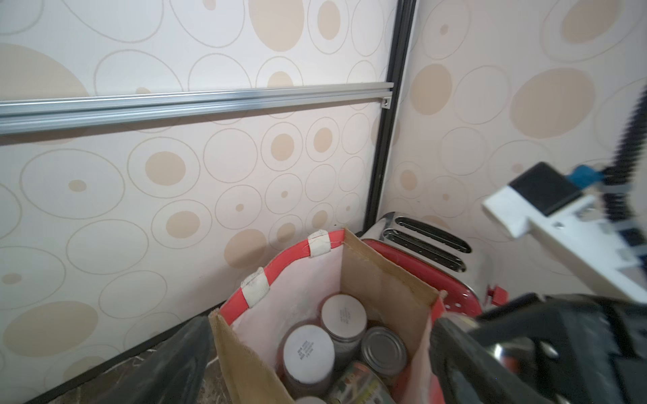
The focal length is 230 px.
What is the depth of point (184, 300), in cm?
51.3
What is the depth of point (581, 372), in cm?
10.5
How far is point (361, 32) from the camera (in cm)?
50.1
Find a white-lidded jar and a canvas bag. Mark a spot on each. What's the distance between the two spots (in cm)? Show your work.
White-lidded jar: pixel (342, 310), depth ≈ 42.6 cm
Canvas bag: pixel (331, 264), depth ≈ 42.3 cm
Difference in the image plane ≈ 8.5 cm
Depth difference = 42.6 - 42.3 = 0.3 cm
Total distance = sqrt(difference in the image plane^2 + depth difference^2) = sqrt(8.5^2 + 0.3^2) = 8.5 cm
